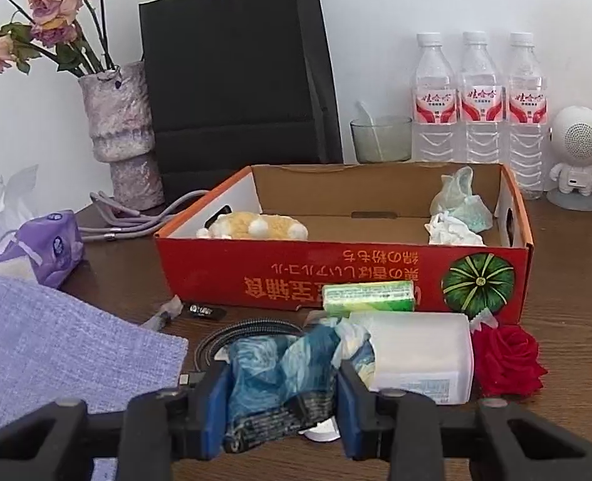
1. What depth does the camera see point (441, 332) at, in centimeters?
Point (441, 332) sits about 29.1 centimeters away.
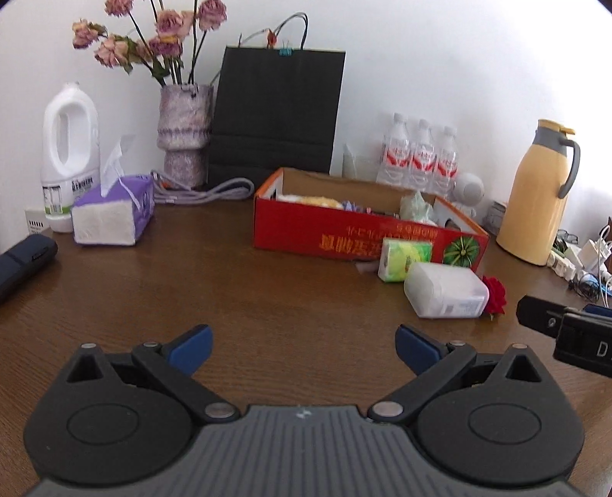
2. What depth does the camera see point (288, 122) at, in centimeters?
Point (288, 122) sits about 52.6 centimeters away.
